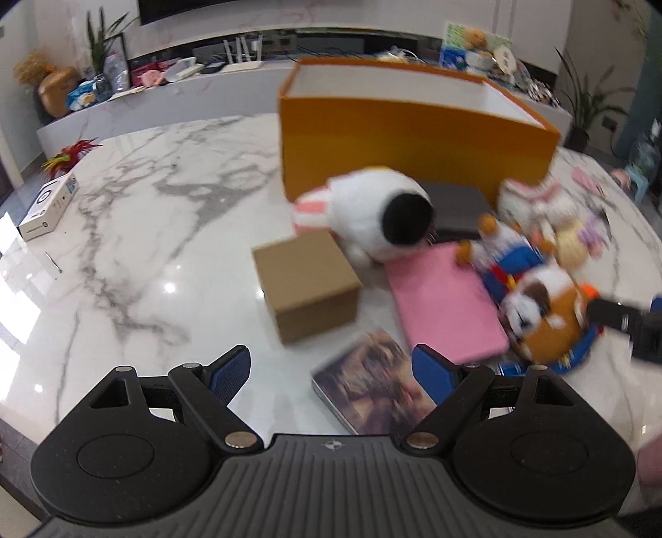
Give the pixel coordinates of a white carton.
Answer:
(48, 206)

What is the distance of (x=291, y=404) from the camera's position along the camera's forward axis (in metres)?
0.194

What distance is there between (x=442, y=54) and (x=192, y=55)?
54.78 inches

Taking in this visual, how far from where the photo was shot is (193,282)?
257 millimetres

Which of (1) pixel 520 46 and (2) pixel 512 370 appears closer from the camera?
(2) pixel 512 370

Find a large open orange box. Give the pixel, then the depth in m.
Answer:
(413,137), 0.257 m

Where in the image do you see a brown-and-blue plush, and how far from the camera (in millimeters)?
(542, 318), 163 millimeters

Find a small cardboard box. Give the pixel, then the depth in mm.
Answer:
(305, 286), 195 mm

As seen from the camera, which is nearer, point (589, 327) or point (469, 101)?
point (589, 327)

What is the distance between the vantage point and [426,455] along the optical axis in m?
0.056

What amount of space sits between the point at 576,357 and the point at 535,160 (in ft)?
0.705

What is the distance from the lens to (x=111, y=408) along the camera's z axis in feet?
0.198

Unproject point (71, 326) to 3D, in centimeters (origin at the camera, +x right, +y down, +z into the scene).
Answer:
(-25.5, 4.8, 21.9)

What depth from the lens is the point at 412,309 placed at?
212 millimetres

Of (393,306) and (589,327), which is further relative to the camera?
(393,306)

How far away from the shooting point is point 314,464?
0.175 ft

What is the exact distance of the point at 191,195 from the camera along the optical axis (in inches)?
13.48

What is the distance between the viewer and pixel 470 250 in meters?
0.221

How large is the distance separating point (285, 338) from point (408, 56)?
5.596 feet

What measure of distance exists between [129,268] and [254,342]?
166 millimetres

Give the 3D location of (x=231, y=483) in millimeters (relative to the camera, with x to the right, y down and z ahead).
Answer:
(-19, 38, 46)

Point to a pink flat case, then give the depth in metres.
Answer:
[442,298], 0.215 metres

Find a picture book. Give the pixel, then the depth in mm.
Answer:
[373,389], 169 mm
